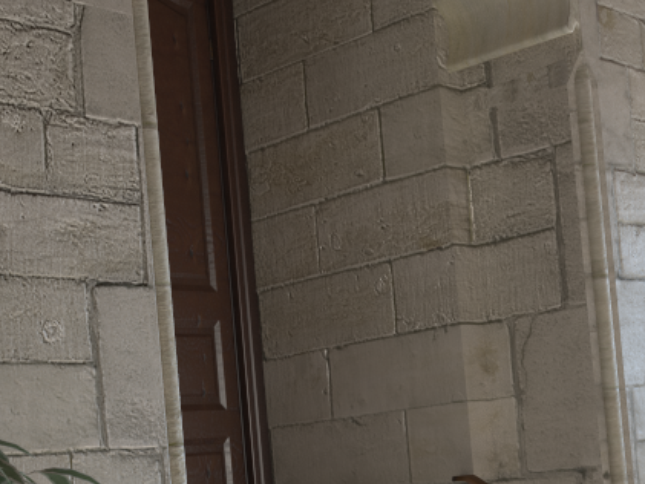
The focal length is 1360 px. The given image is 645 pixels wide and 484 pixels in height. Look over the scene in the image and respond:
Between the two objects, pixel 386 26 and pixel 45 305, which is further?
pixel 386 26

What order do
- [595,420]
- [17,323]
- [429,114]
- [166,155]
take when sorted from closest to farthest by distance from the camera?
[17,323]
[595,420]
[429,114]
[166,155]

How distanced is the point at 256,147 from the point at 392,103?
554 millimetres

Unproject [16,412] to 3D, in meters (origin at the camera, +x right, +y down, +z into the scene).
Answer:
(-0.47, 0.26, 2.11)

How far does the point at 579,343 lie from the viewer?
3279 mm

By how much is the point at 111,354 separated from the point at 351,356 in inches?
61.0

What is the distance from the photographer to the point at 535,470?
335cm

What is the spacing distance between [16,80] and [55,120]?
0.28ft

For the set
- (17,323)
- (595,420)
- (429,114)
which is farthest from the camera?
(429,114)

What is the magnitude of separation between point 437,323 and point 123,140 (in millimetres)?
1371

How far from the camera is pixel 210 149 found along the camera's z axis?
4.05 m

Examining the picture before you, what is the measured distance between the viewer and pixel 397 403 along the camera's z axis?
3.59 m

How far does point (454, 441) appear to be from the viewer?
3.44 metres

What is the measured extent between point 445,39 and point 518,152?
1.22 ft

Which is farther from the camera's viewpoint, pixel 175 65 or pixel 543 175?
pixel 175 65

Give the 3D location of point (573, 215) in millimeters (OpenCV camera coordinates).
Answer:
(615, -68, 3320)

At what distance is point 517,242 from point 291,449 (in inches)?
37.1

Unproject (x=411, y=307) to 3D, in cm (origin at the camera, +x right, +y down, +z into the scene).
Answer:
(23, 17, 358)

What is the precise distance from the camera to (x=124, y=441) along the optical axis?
2231 millimetres

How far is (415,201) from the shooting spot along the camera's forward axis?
3.59m

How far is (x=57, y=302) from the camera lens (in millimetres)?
2197

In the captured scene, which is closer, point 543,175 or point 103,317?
point 103,317

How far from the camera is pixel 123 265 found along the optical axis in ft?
7.53
